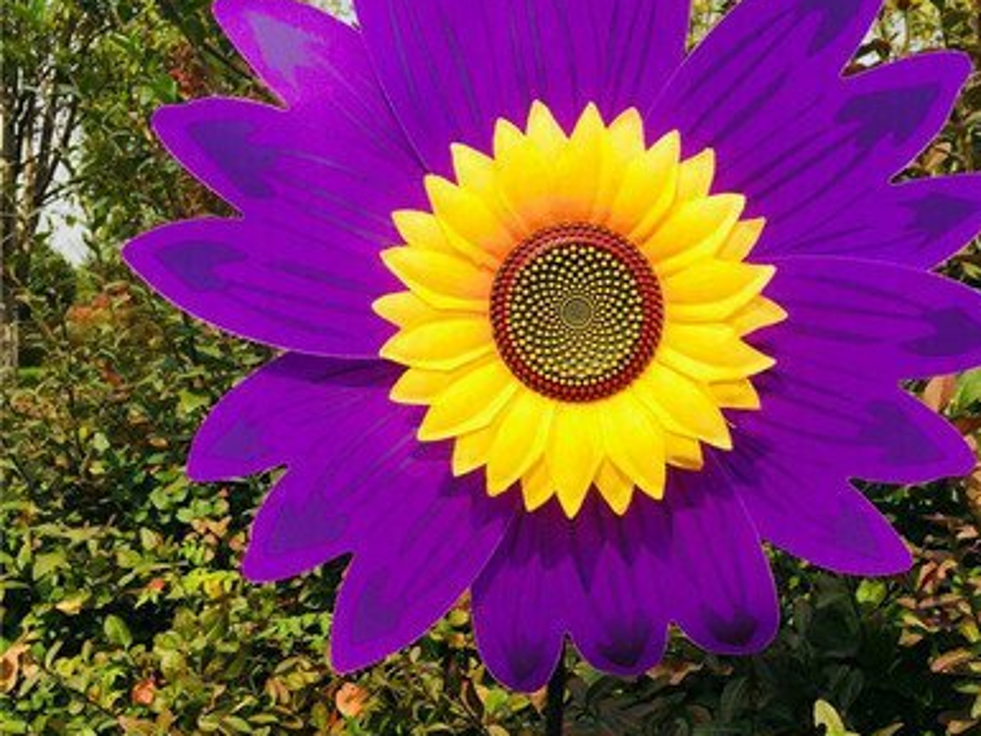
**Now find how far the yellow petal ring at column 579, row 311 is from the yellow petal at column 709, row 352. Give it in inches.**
Just about 2.2 inches.

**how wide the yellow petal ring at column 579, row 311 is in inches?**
I'd estimate 6.4 inches.

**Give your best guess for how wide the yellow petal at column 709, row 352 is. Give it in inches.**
Around 0.8 inches, I'd say.

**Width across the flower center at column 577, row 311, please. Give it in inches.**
Looks like 2.8 inches.

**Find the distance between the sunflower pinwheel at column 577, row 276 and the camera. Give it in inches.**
Somewhere near 27.8 inches.

